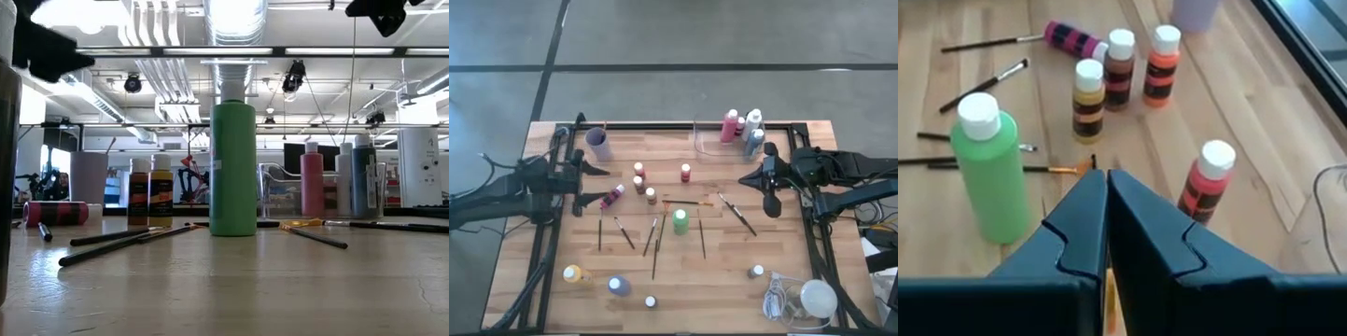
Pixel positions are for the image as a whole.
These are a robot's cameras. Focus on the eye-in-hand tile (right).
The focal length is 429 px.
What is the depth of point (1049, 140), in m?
0.482
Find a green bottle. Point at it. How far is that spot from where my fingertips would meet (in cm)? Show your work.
Where the fingertips would meet: pixel (1116, 190), depth ≈ 10.9 cm
Green bottle: pixel (990, 175), depth ≈ 31.7 cm
Forward = object depth - fingertip depth = 31.7 - 10.9 = 20.8 cm
Right of the fingertips ≈ -7.3 cm
Down from the fingertips ≈ 2.4 cm
Straight-line distance = √(forward² + right² + down²) = √(20.8² + (-7.3)² + 2.4²) = 22.2 cm
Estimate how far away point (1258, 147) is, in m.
0.477
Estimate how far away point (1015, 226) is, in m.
0.386
